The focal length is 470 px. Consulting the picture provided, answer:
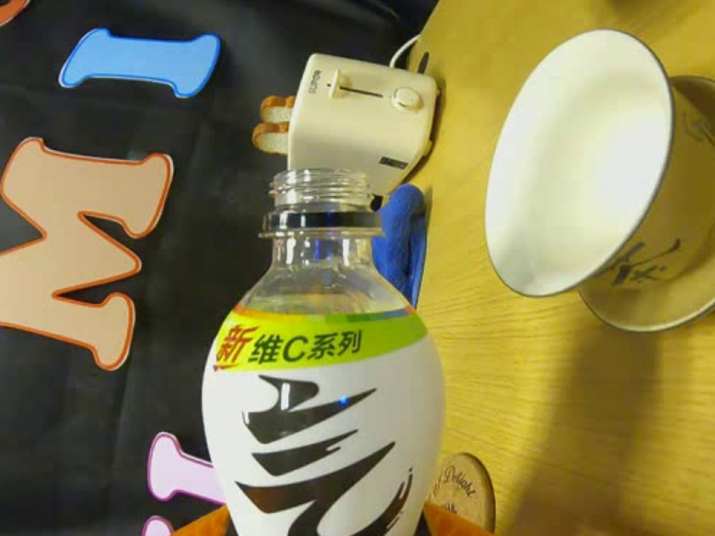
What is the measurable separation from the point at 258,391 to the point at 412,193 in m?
0.363

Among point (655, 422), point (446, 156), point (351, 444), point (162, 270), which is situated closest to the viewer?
point (351, 444)

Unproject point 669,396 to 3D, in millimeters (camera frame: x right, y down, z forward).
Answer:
(96, 41, 112)

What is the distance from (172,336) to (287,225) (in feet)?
1.881

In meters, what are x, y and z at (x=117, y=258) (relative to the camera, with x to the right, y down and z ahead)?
(-0.348, -0.023, 0.609)

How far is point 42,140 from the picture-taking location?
0.630 meters

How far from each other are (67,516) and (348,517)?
695 mm

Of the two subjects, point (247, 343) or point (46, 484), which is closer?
point (247, 343)

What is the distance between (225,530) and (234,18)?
2.768ft

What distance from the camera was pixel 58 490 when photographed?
0.505 meters

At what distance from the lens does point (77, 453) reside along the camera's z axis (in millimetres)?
530

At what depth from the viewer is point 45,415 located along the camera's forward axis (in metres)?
0.532

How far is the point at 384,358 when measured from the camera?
0.091 meters

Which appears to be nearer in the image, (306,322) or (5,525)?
(306,322)

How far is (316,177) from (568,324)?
137mm

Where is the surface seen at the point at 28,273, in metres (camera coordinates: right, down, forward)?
(-0.496, -0.006, 0.571)

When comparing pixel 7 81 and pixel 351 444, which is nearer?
pixel 351 444

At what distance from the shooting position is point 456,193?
1.291ft

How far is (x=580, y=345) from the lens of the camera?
0.170 m

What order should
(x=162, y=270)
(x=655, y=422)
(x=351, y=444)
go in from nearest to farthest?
1. (x=351, y=444)
2. (x=655, y=422)
3. (x=162, y=270)

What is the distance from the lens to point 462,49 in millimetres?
473

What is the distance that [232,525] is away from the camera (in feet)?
0.348

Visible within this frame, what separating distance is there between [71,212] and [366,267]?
2.217 feet
